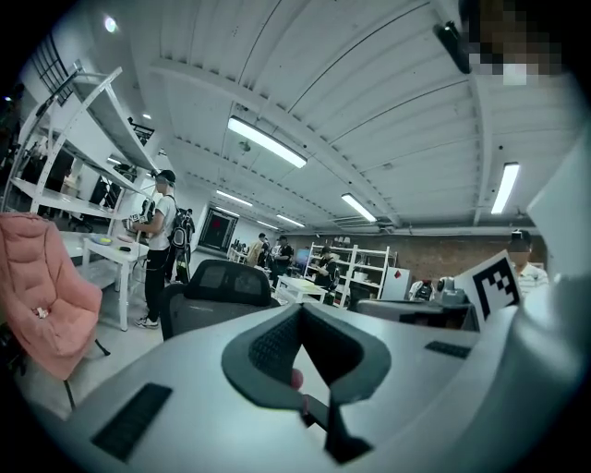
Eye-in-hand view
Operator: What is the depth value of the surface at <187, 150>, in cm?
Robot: Around 244 centimeters.
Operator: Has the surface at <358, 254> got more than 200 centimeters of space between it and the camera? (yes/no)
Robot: yes
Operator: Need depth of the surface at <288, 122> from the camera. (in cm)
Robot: The surface at <288, 122> sits about 151 centimeters away.
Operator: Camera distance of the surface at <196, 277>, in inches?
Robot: I'd say 17 inches.
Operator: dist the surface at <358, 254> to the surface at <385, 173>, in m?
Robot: They're about 2.68 meters apart.
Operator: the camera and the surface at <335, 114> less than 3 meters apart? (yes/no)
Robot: yes
